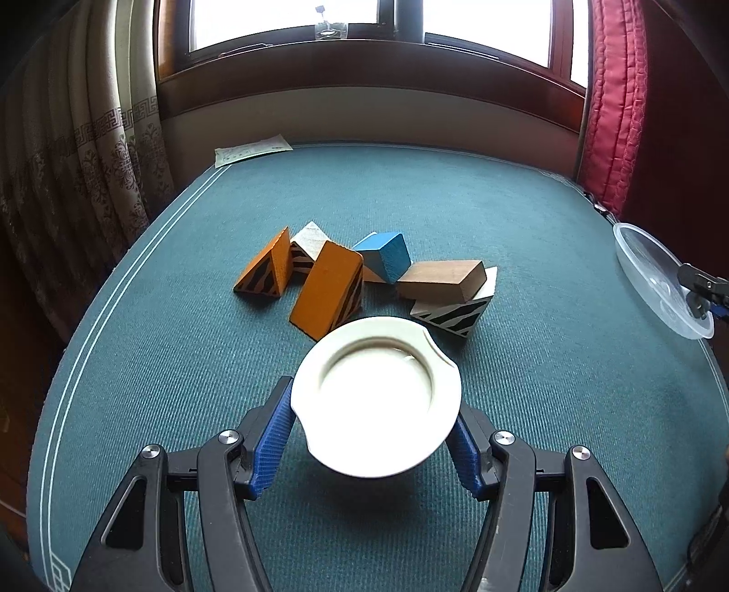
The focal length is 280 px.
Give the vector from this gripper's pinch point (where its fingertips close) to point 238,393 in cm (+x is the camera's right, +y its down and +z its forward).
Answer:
(-7.2, 1.4, 1.3)

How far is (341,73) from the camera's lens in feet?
1.399

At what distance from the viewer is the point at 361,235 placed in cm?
25.4

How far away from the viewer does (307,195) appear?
1.027 ft

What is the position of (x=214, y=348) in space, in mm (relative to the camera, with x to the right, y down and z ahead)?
(-98, 26, 164)

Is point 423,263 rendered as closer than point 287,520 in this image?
No

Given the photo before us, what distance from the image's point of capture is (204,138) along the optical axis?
0.493 metres

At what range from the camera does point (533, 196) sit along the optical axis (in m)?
0.365

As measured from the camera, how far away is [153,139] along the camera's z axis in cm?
43.2

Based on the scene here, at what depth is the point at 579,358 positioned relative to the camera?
16.4cm

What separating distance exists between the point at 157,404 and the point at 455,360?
189 millimetres

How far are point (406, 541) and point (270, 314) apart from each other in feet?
0.527

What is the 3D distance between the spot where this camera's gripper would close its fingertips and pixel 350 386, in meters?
0.023

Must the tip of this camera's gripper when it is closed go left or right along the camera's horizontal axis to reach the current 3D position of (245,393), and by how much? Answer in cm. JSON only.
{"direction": "left", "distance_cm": 6.8}

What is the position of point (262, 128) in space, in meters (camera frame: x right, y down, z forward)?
(-0.226, -0.398, 0.497)

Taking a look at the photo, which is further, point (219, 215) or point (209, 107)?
point (209, 107)

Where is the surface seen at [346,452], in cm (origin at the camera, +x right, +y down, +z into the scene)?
(-0.6, 5.0, 8.9)

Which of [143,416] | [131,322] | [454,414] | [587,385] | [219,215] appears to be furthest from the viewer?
[219,215]

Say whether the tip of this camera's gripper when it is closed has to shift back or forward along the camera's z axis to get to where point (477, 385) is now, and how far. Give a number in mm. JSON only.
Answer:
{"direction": "forward", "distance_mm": 23}

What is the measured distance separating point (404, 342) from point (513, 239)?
0.750 ft

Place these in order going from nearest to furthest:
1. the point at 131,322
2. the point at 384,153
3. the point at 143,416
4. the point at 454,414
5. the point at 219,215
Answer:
1. the point at 454,414
2. the point at 143,416
3. the point at 131,322
4. the point at 219,215
5. the point at 384,153

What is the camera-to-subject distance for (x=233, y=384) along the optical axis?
0.148 metres

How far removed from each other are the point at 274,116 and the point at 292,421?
0.618 metres

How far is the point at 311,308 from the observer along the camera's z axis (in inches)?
6.84

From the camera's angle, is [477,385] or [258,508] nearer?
[258,508]

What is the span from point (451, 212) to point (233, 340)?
0.259 meters

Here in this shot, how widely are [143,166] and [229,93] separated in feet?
0.899
